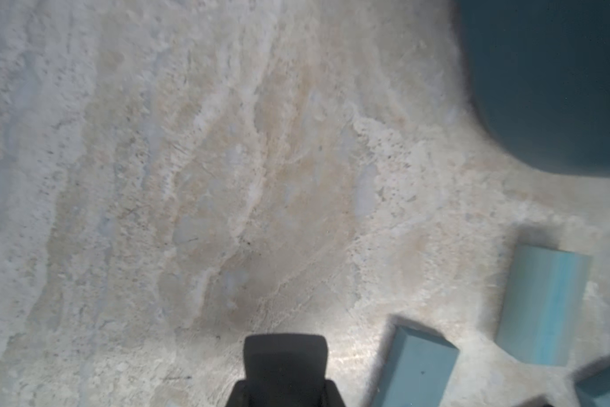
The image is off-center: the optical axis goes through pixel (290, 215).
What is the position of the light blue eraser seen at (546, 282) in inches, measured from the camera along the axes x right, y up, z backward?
(4.1, -0.9, -4.6)
